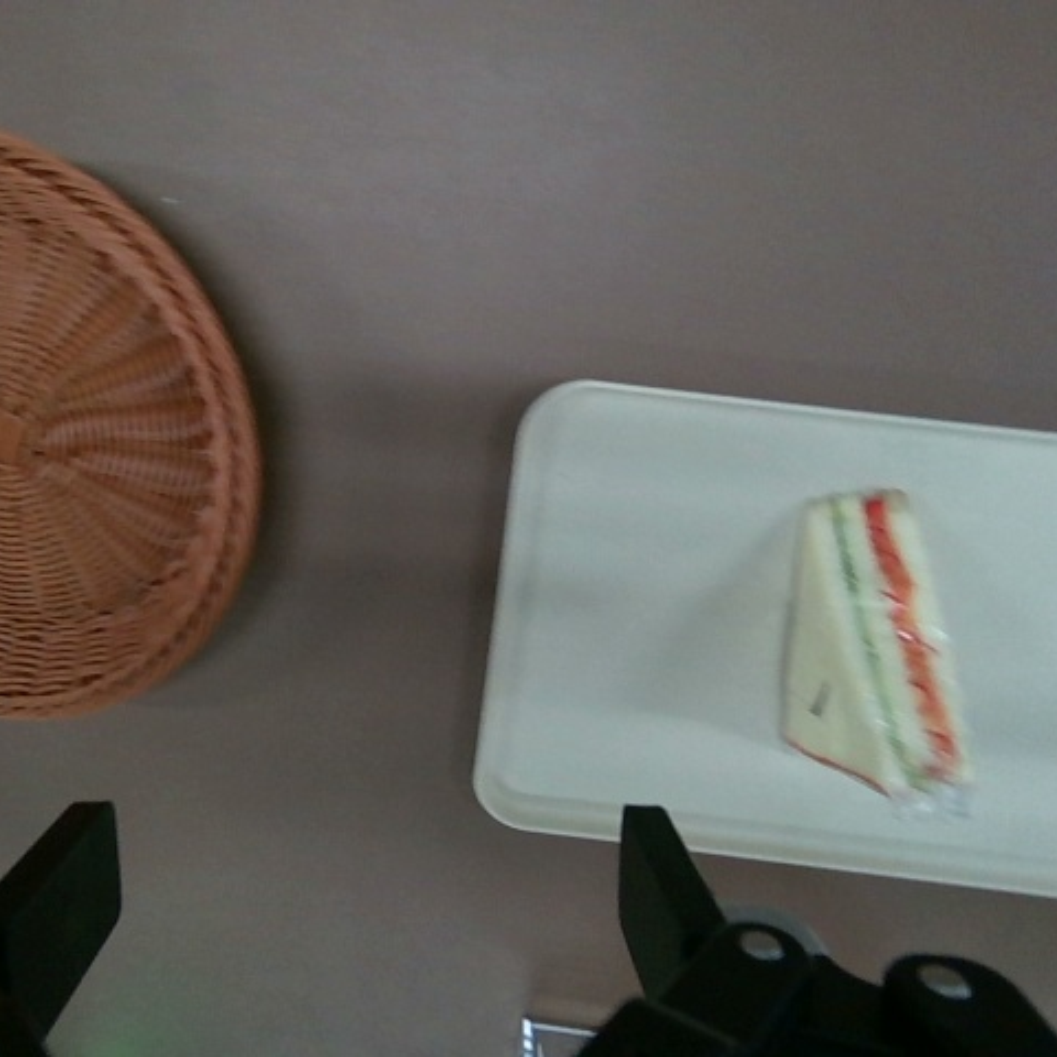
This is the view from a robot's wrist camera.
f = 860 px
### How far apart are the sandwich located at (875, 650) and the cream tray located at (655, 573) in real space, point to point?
111 millimetres.

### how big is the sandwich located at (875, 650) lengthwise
145 millimetres.

